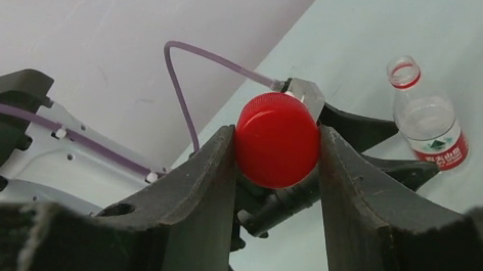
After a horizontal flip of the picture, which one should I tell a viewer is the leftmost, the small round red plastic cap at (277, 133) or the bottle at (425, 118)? The bottle.
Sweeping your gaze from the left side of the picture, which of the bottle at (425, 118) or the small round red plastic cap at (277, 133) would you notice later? The bottle.
